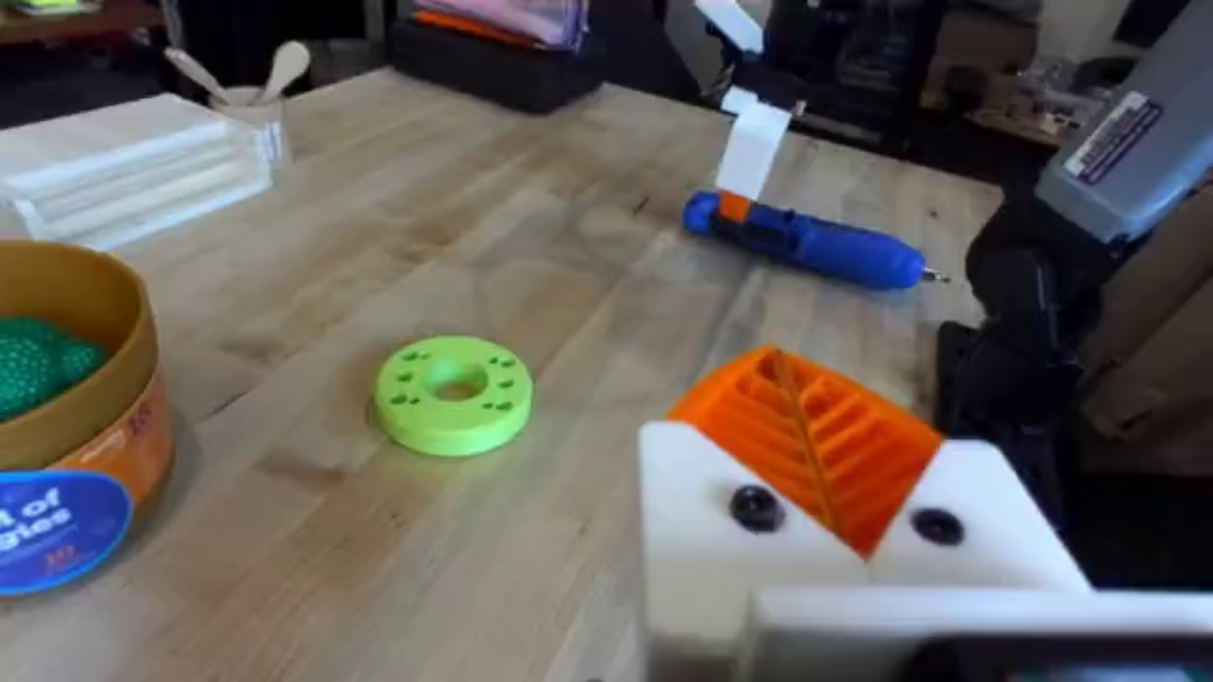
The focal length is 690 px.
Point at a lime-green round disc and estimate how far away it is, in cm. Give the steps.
Location: (452, 385)
Opposite edges: (374, 395), (531, 395)
Size in pixels = 531 - 374 = 157 px
Real size: about 8.7 cm
Depth = focal length * real size / size in pixels = 690 * 8.7 / 157 = 38.2 cm
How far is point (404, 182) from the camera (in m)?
0.642
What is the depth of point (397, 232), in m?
0.569
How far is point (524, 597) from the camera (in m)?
0.319
